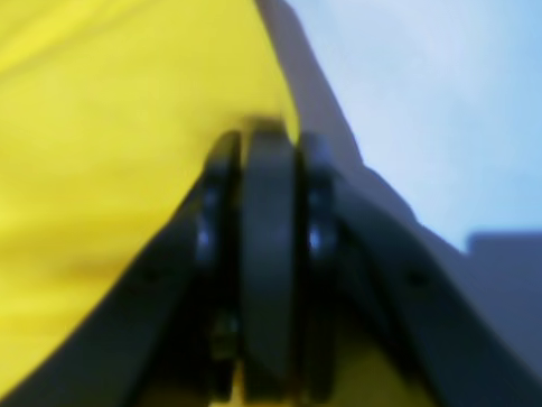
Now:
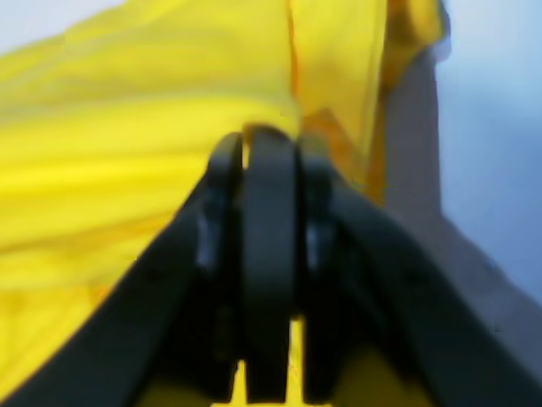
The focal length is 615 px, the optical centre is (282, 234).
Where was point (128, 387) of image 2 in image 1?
on the gripper
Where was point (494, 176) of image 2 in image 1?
out of view
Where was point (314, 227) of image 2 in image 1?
on the gripper
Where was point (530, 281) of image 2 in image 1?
out of view
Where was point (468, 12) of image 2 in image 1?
out of view
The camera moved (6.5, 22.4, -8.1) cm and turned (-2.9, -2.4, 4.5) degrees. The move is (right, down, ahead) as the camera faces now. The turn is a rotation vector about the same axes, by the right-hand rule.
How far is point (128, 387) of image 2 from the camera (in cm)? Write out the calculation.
Match in image 1: it moves with the camera, so can't triangulate
Estimated depth ≈ 6.6 cm
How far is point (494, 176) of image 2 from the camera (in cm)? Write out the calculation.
Match in image 1: out of view, so can't triangulate
Estimated depth ≈ 22.0 cm
